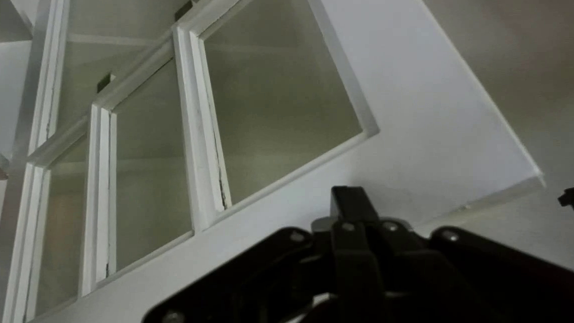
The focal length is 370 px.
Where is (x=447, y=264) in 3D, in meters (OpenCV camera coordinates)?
(0.043, 0.028, 0.099)

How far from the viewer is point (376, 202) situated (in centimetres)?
16.3

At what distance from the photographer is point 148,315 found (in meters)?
0.087

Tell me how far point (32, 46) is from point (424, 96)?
0.675 meters

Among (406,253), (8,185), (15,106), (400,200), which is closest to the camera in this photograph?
(406,253)

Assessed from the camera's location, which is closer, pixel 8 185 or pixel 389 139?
pixel 389 139

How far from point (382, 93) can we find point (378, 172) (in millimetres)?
40

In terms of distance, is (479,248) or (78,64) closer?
(479,248)

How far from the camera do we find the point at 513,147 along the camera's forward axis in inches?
5.48

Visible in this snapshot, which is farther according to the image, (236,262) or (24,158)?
(24,158)

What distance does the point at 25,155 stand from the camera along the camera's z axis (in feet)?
1.553

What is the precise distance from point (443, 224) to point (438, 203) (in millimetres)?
11

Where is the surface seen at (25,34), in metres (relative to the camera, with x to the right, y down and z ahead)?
(-0.441, -0.214, 0.615)

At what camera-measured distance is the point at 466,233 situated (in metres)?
0.121

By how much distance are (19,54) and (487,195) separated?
2.394ft

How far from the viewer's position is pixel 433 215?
148 millimetres

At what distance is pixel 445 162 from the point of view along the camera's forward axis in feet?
0.498

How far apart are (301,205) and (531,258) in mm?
97

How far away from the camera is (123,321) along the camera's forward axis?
0.734 ft

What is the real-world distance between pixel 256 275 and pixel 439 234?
6.3cm

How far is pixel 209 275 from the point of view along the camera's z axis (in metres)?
0.101

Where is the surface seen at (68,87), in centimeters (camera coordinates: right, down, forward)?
(-37.0, -12.6, 61.9)

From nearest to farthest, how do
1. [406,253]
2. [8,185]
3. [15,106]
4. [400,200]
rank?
[406,253] → [400,200] → [8,185] → [15,106]
